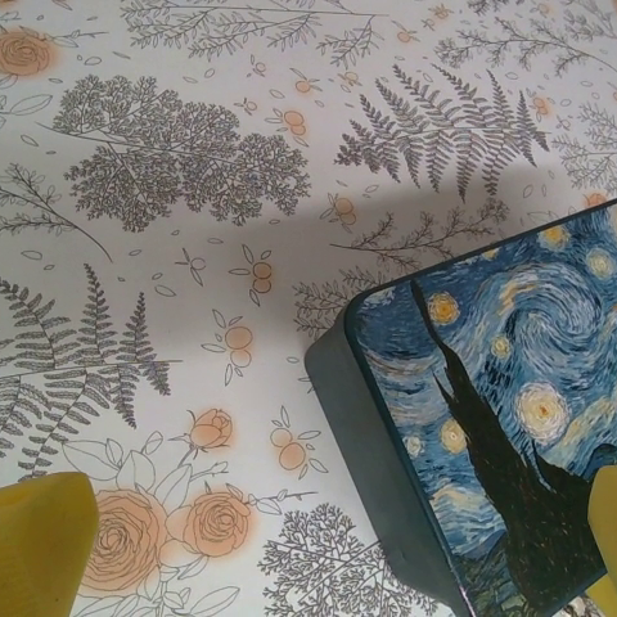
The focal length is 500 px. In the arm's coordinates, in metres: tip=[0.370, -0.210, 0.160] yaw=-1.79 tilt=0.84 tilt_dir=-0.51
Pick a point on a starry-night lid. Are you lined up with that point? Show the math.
Starry-night lid: at (554, 354)
Going straight down, the gripper lands at: (244, 491)
Gap right in the image ≈ 0.111 m
Gap up in the image ≈ 0.050 m
Image right, in the arm's axes = (cos(yaw), sin(yaw)) = (cos(-1.79), sin(-1.79)) = (-0.217, -0.976)
Image up, in the arm's axes = (-sin(yaw), cos(yaw)) = (0.976, -0.217)
Move = gap right × image right + gap up × image up = 0.111 × (-0.217, -0.976) + 0.050 × (0.976, -0.217) = (0.025, -0.119) m
Goal = tip + move = (0.370, -0.210) + (0.025, -0.119) = (0.395, -0.329) m
Distance to move = √(0.025² + (-0.119)²) = 0.122 m
Lined up (within 0.02 m)? 0.122 ≥ 0.02, so no
